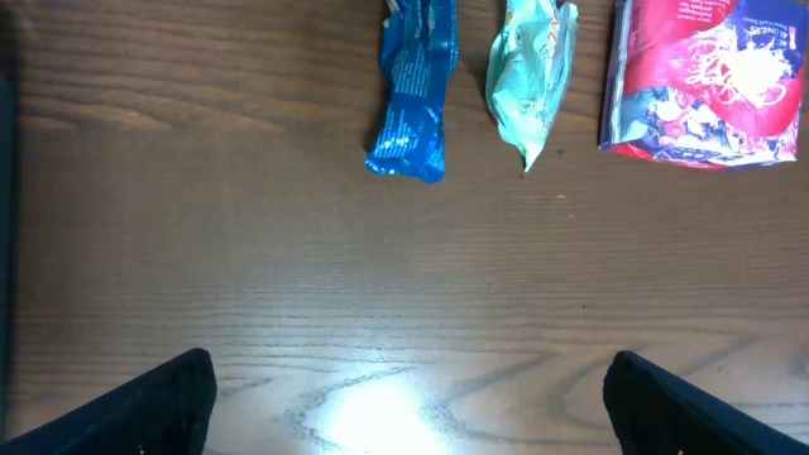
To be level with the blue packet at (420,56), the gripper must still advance 22.6 centimeters.
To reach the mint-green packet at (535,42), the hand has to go right.
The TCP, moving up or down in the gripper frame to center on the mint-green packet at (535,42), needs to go 6.4 centimeters up.
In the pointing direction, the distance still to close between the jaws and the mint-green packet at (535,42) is 23.5 centimeters.
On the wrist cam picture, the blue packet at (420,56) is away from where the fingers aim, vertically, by 5.5 centimeters up.
